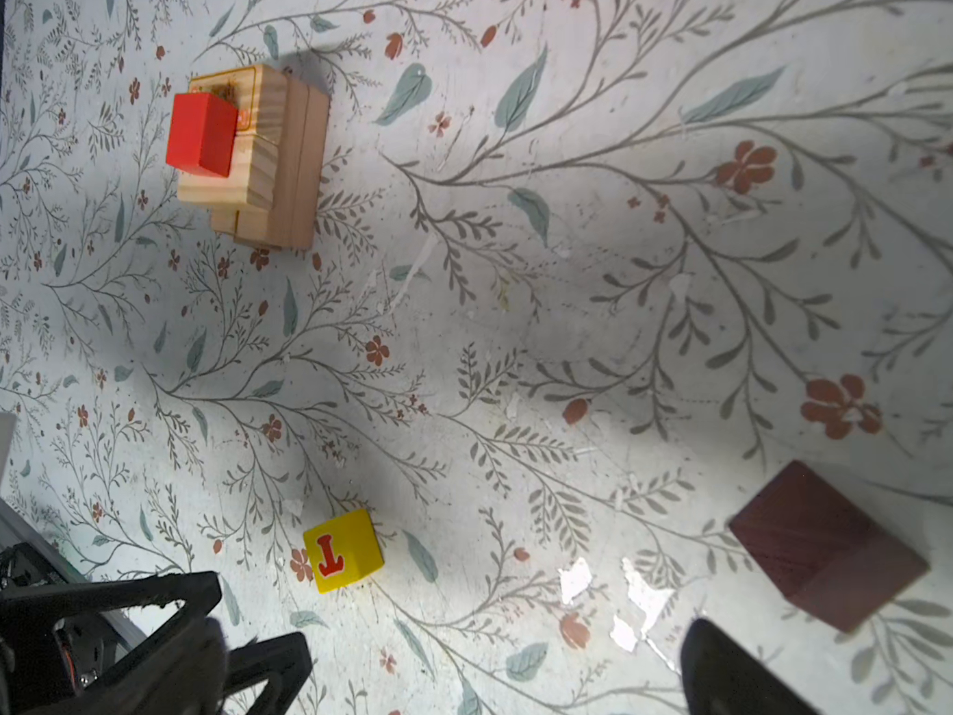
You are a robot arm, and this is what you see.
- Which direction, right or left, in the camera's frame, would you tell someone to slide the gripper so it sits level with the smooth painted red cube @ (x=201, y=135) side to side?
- left
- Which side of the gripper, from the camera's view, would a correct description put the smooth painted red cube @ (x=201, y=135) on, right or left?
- left
